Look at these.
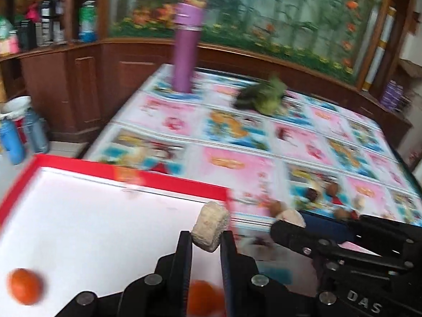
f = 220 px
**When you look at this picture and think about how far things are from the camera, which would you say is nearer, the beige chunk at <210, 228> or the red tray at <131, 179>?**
The beige chunk at <210, 228> and the red tray at <131, 179> differ in depth, and the closer of them is the beige chunk.

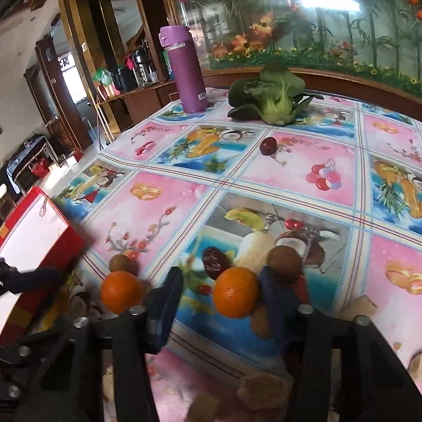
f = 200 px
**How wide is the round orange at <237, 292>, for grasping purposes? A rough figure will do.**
The real-world width of the round orange at <237, 292> is close to 0.03 m.

